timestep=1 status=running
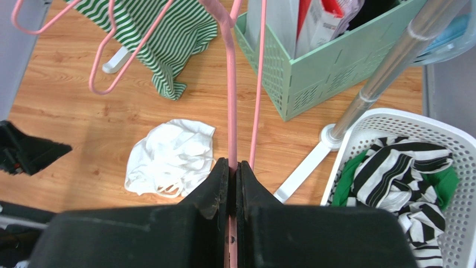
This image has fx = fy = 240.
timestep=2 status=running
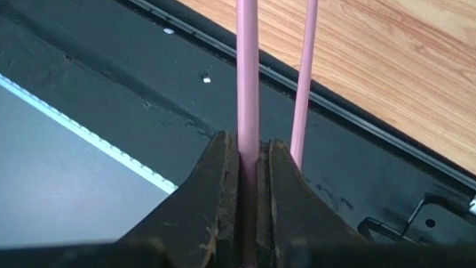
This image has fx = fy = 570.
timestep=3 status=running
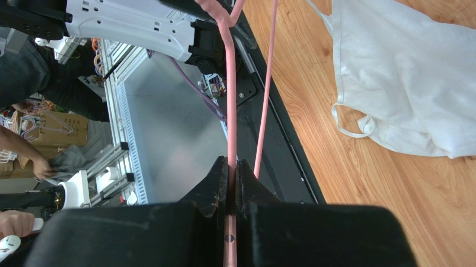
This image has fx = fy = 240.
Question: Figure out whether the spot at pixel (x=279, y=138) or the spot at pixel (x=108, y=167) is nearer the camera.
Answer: the spot at pixel (x=279, y=138)

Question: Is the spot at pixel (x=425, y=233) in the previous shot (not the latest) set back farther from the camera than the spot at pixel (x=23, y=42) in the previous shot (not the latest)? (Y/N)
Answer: N

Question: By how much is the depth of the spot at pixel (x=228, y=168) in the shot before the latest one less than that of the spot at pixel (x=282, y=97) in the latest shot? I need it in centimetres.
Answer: 38.0 centimetres

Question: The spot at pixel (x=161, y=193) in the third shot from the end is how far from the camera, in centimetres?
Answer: 57.9 centimetres

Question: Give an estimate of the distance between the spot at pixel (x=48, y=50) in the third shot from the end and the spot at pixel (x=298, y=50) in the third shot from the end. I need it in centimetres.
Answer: 79.4 centimetres

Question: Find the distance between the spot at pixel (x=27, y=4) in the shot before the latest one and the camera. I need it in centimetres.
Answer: 45.8 centimetres

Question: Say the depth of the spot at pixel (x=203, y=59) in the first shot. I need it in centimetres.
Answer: 64.8 centimetres

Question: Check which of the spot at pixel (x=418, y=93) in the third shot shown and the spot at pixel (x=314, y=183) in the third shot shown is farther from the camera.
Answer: the spot at pixel (x=314, y=183) in the third shot shown

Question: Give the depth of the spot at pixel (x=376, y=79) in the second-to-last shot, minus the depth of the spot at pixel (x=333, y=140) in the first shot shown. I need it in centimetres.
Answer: -15.0 centimetres

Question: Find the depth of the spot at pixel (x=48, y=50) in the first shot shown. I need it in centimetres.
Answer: 74.7 centimetres

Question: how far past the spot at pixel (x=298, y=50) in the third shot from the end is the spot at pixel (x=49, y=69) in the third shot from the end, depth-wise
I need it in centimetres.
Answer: 35.8 centimetres

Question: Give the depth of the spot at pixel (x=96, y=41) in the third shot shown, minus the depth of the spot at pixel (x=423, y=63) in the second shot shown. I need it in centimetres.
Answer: 68.2 centimetres

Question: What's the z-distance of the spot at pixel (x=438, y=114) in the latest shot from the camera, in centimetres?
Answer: 30.9 centimetres

